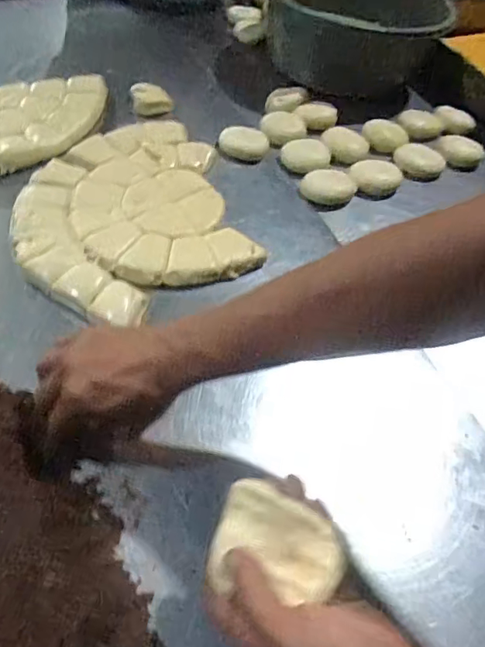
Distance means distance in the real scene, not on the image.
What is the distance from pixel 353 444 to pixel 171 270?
235mm

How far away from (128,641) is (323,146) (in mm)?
603

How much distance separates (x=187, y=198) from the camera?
1.937 ft

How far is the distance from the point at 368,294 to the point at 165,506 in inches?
8.89

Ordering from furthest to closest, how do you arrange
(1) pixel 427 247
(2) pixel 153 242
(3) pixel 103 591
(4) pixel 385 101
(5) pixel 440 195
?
(4) pixel 385 101 → (5) pixel 440 195 → (2) pixel 153 242 → (3) pixel 103 591 → (1) pixel 427 247

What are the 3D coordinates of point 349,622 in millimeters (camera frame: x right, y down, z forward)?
(52, 147, 271)

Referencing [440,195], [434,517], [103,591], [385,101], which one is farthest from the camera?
[385,101]

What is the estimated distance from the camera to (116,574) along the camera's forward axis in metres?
0.36

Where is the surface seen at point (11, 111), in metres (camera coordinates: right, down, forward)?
(-0.314, -0.288, 0.668)

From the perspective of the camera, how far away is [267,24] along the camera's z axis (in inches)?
33.37

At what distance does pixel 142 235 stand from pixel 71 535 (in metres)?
0.30

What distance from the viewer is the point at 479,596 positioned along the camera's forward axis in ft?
1.32

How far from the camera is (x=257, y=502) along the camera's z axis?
1.032 ft

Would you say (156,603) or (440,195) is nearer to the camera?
(156,603)

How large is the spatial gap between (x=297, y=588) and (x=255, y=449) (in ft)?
0.49

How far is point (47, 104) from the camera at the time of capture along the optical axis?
2.274 feet

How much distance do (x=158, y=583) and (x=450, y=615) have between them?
20.7 cm

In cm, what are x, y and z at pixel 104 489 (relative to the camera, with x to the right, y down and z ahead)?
(-10.7, 12.7, 39.8)

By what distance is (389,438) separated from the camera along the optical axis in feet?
1.52

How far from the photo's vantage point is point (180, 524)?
1.295 ft

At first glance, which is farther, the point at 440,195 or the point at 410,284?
the point at 440,195

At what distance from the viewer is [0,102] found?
67.6 cm

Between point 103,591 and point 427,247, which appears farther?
point 103,591
